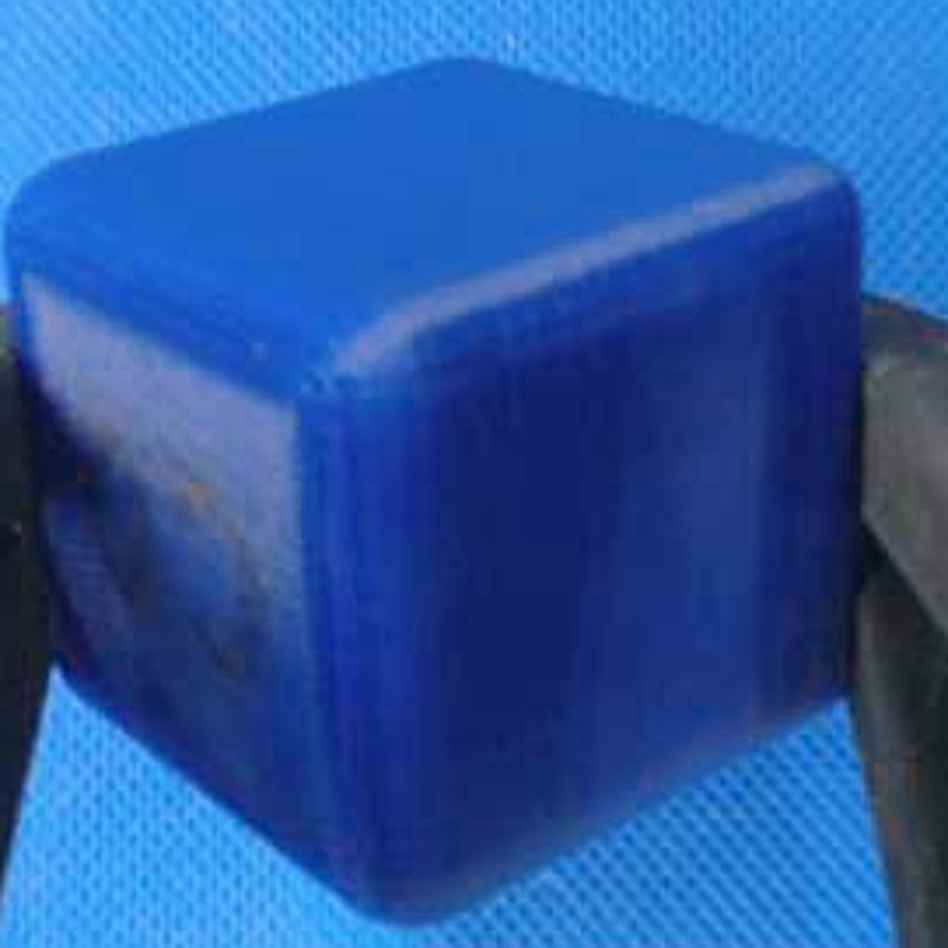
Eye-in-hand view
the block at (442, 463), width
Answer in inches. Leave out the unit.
1.9
